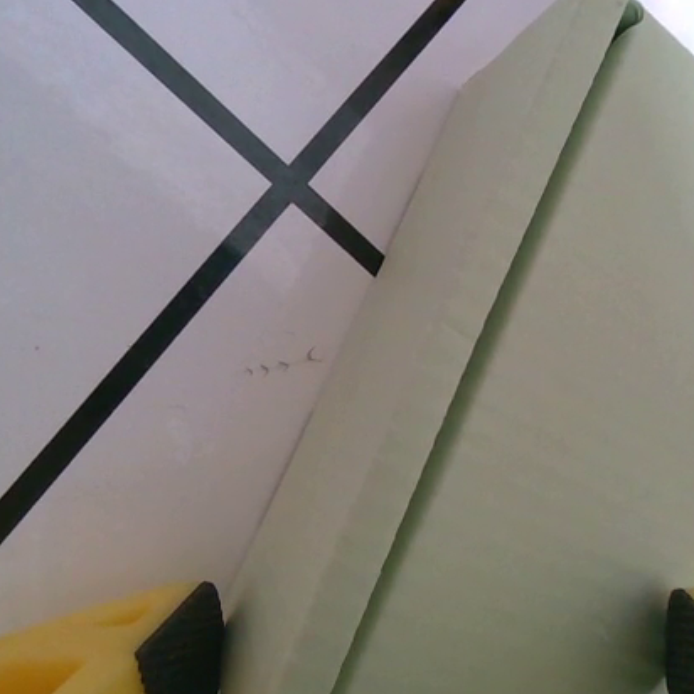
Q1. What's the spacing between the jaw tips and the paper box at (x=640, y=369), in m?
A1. ~0.044m

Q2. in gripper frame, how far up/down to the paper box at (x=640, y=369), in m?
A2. up: 0.033m

